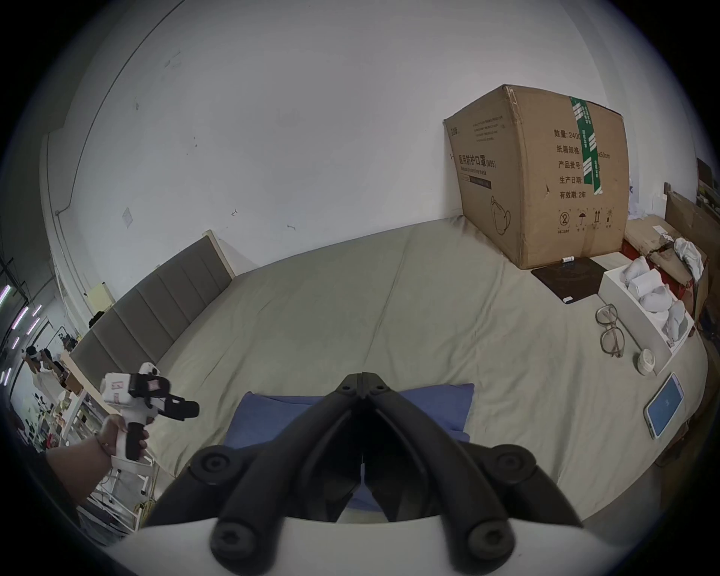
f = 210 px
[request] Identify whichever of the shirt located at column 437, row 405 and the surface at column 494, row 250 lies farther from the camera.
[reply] That would be the surface at column 494, row 250.
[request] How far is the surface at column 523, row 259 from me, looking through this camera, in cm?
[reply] About 48.4 cm.
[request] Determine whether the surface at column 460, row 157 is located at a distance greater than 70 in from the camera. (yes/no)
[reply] no
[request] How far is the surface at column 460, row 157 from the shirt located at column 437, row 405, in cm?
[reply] Straight line: 94.5 cm.
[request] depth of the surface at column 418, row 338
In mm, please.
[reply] Around 428 mm.
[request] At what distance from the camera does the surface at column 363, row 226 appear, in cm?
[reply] The surface at column 363, row 226 sits about 111.0 cm away.
